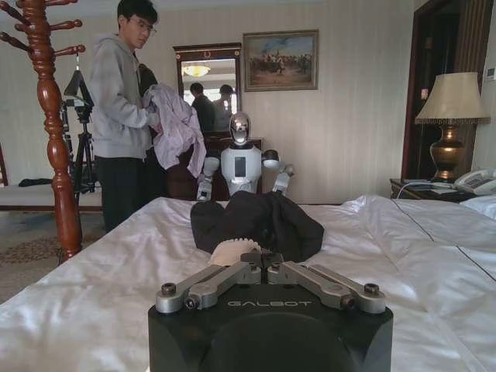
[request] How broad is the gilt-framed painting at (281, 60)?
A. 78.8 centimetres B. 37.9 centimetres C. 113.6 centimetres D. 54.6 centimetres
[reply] A. 78.8 centimetres
